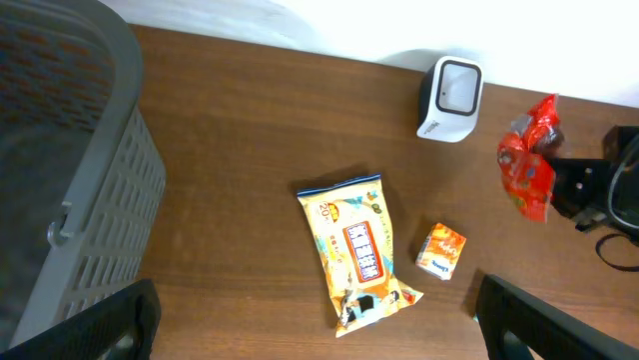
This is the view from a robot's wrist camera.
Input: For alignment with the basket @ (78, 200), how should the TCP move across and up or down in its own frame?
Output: It's 14.8cm left and 2.5cm down in the gripper's frame.
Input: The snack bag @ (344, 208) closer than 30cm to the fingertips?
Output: No.
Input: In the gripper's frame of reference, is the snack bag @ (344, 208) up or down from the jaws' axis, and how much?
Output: Go 18.5cm down.
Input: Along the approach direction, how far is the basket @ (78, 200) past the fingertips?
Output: The basket @ (78, 200): 10.0cm.
